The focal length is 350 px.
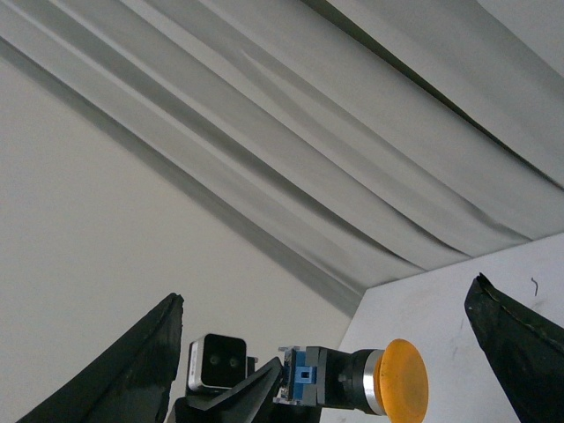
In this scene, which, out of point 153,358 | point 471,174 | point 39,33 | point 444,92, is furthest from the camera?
point 39,33

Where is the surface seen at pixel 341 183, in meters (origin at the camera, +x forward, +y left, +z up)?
(0.618, -0.103, 0.056)

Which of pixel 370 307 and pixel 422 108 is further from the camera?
pixel 370 307

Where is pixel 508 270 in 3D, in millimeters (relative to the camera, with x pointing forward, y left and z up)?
(540, -351, -85)

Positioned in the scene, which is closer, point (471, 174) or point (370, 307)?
point (471, 174)

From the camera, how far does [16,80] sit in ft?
2.810

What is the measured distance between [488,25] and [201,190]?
71.8 cm

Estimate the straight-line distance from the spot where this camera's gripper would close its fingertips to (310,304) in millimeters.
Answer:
834

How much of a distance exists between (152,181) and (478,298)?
2.886 feet

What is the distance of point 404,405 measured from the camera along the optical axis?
0.481 ft

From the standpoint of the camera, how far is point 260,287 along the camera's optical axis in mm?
879

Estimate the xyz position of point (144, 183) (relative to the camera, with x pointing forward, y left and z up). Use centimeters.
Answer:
(87.1, 34.6, 7.9)

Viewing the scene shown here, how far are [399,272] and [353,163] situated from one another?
35.2 cm

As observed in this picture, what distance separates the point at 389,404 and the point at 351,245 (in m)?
0.656

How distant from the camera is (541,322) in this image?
7.8cm

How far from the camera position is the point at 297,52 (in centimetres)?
43.1

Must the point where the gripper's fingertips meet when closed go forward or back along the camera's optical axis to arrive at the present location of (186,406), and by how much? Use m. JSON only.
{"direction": "forward", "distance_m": 0.119}

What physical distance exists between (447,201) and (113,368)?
55.2 cm

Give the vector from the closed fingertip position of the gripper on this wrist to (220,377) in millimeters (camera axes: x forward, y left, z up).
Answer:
(154, 53, -96)

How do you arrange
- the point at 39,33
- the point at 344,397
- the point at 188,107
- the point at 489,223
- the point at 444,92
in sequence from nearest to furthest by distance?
the point at 344,397 < the point at 444,92 < the point at 489,223 < the point at 188,107 < the point at 39,33

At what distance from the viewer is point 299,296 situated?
2.963 feet

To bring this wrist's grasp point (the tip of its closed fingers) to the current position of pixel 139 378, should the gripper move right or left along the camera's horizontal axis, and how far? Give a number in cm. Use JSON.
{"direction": "left", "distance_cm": 3.9}

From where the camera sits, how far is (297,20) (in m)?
0.409

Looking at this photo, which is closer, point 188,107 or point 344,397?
point 344,397

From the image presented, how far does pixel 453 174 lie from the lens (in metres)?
0.480

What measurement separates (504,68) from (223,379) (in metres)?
0.389

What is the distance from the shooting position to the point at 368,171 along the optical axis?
561mm
